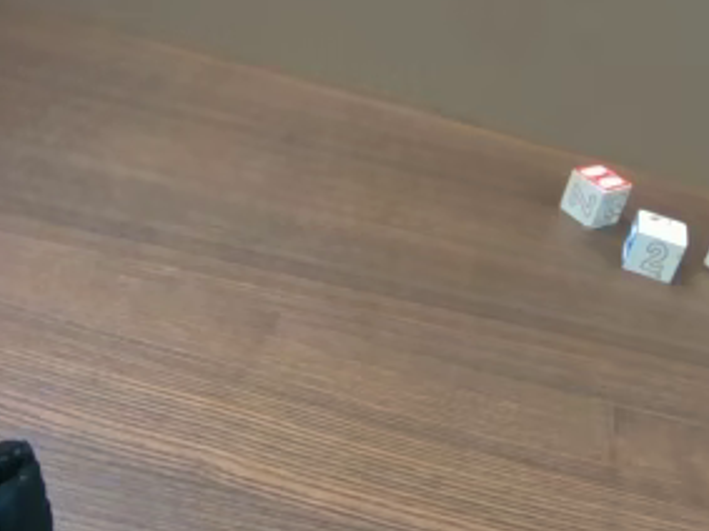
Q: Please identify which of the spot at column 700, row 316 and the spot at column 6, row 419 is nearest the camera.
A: the spot at column 6, row 419
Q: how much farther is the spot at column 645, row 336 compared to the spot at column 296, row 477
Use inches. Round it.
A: 4 in
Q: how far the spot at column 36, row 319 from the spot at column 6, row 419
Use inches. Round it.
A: 2 in
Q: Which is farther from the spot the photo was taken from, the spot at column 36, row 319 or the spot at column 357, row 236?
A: the spot at column 357, row 236
